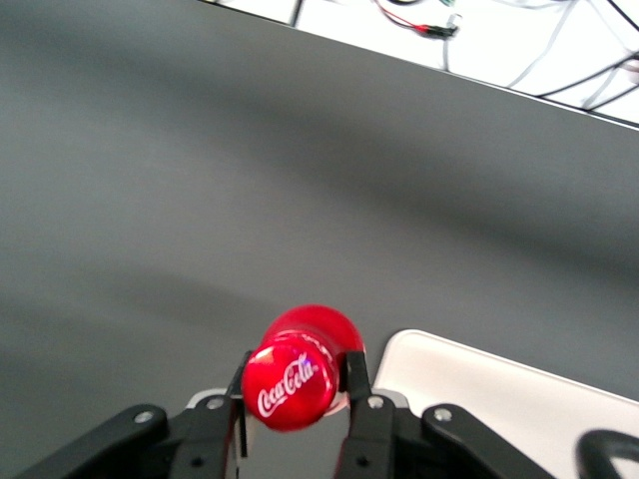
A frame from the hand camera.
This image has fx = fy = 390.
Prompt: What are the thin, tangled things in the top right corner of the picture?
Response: They are wires or cables.

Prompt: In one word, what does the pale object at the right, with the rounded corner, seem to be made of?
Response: Plastic

Prompt: So how far is the bottle @ (296, 374) from the tray @ (498, 400) in cm? Return JSON.
Response: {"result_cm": 50.4}

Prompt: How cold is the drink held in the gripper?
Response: Can't tell from the photo.

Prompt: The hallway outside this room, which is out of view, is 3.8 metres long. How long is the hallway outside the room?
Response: 3.8 metres

Prompt: How far into the scene is the point at (415, 140), counting from the camera in cm? Return JSON.
Response: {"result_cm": 52.6}

